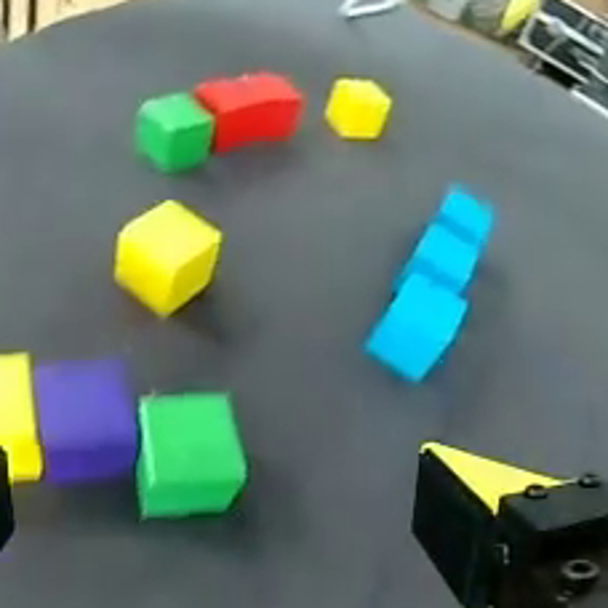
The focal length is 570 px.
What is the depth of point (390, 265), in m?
0.29
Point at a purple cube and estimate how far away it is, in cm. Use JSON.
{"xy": [89, 420], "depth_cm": 16.2}
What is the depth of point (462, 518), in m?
0.09
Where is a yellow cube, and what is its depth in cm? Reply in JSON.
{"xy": [166, 249], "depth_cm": 22.3}
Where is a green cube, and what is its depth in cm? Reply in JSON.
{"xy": [190, 436], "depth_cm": 16.7}
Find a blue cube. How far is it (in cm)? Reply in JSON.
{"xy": [420, 326], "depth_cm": 22.8}
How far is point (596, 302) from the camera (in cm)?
31.6
